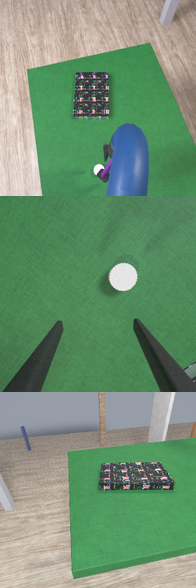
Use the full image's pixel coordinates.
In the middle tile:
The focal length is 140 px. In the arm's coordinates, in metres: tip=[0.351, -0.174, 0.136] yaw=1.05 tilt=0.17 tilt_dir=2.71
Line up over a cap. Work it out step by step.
Cap: at (122, 276)
Where the gripper would land: (98, 295)
Error right in the image ~ 0.040 m
Error up in the image ~ 0.033 m
Image right, in the arm's axes = (cos(yaw), sin(yaw)) = (cos(1.05), sin(1.05)) = (0.498, 0.867)
Image up, in the arm's axes = (-sin(yaw), cos(yaw)) = (-0.867, 0.498)
Move = error right * image right + error up * image up = 0.040 * (0.498, 0.867) + 0.033 * (-0.867, 0.498) = (-0.009, 0.051) m
Goal = tip + move = (0.351, -0.174) + (-0.009, 0.051) = (0.342, -0.123) m
Distance to move = sqrt((-0.009)**2 + 0.051**2) = 0.052 m
Lined up before moving (within 0.02 m)? 0.052 >= 0.02, so no
